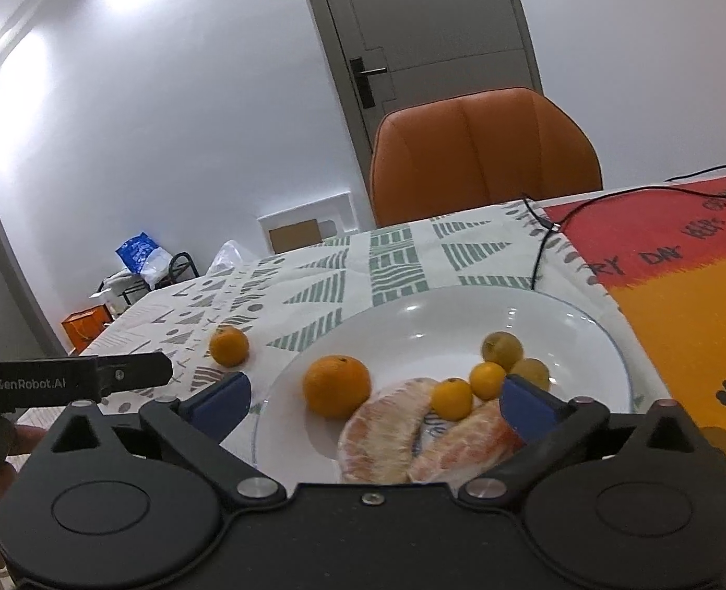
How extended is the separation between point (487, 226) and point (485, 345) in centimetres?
25.5

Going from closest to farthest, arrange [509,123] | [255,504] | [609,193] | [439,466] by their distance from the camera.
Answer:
[255,504] < [439,466] < [609,193] < [509,123]

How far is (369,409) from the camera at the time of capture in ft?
0.717

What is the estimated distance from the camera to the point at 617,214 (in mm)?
400

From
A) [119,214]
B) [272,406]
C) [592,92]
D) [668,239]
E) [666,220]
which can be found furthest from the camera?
[119,214]

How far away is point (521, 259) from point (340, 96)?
1445mm

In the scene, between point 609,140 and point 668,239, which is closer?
point 668,239

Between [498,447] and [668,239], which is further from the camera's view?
[668,239]

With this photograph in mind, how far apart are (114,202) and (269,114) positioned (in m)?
1.047

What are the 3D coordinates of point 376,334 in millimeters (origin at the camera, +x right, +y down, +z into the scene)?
(9, 29, 279)

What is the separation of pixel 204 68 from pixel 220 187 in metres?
0.596

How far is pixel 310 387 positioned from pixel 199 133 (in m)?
1.786

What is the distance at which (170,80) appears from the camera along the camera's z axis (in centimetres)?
150.1

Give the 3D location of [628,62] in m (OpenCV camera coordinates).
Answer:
(0.715, -0.621, 0.724)

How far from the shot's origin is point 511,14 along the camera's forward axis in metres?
1.266

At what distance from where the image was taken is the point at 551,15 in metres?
1.024

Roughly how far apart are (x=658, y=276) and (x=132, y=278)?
2.218 m

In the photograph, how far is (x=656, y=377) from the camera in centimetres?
17.4

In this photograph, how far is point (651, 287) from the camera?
265mm

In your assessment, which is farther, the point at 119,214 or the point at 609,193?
the point at 119,214

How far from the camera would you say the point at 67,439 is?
0.213ft

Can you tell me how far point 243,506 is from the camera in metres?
0.053

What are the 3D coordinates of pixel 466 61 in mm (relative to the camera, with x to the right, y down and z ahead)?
(435, -989, 1399)
